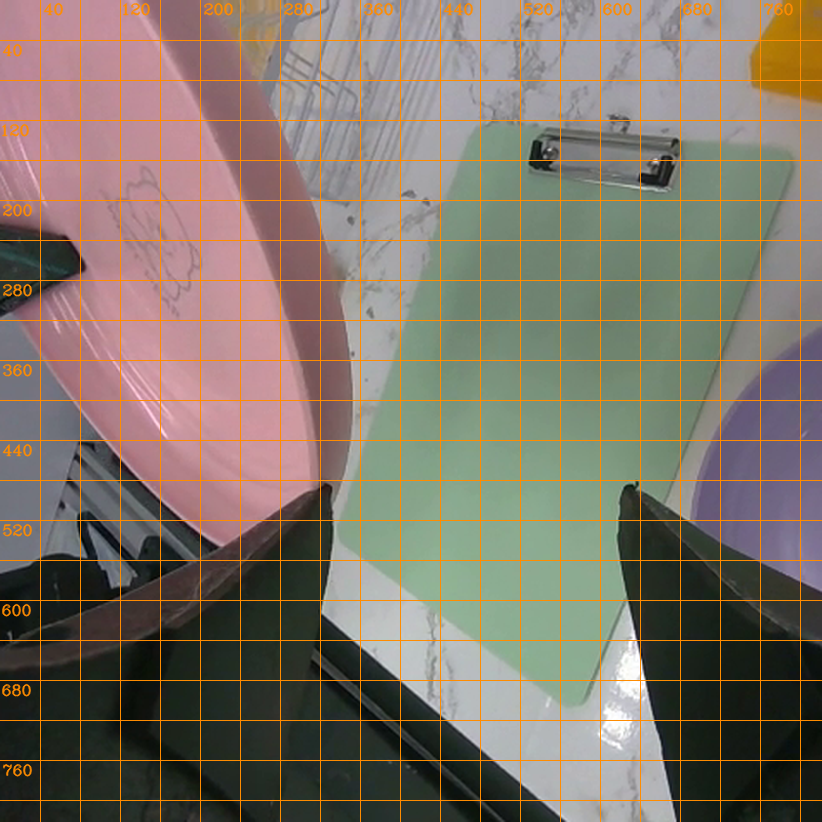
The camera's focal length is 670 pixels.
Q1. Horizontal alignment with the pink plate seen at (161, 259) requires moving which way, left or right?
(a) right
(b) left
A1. (b)

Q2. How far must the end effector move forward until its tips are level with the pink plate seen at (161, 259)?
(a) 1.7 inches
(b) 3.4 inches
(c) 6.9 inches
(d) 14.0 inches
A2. (b)

